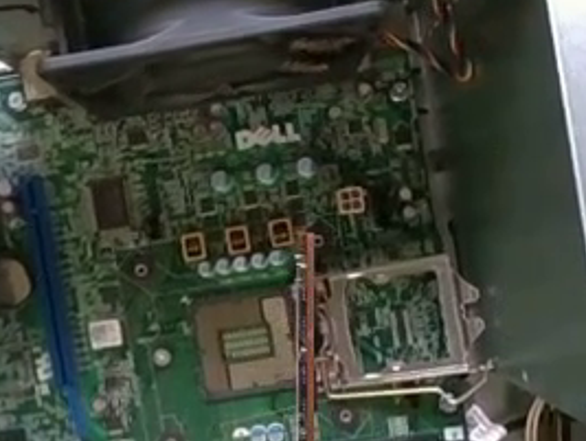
How far is the spot at pixel [477, 277] from the spot at pixel [34, 25]? Answer in a sentence. Answer: The 3D distance between the spot at pixel [477, 277] and the spot at pixel [34, 25] comes to 18.9 centimeters.
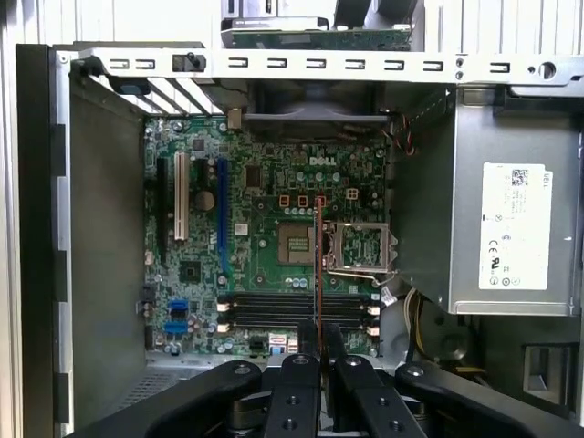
How far is the spot at pixel [106, 72] from the spot at pixel [36, 352]? Answer in a sentence. Answer: The 3D distance between the spot at pixel [106, 72] and the spot at pixel [36, 352] comes to 17.3 centimeters.
